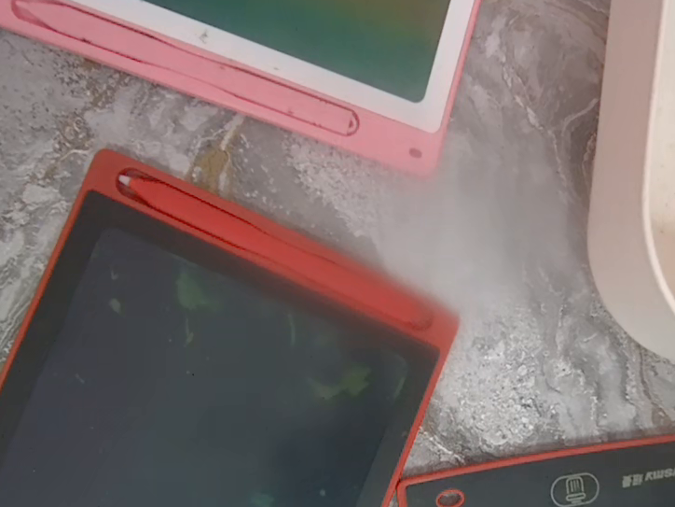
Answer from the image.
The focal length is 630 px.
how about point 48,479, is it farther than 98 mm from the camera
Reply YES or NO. YES
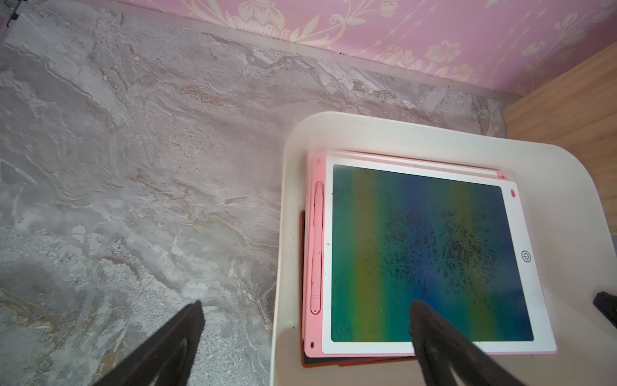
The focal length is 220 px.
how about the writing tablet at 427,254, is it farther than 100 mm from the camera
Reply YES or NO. YES
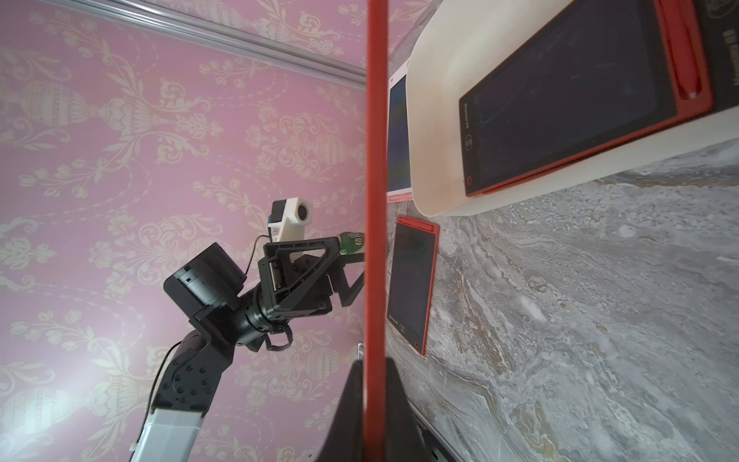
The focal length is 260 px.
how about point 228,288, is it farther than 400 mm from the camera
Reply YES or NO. NO
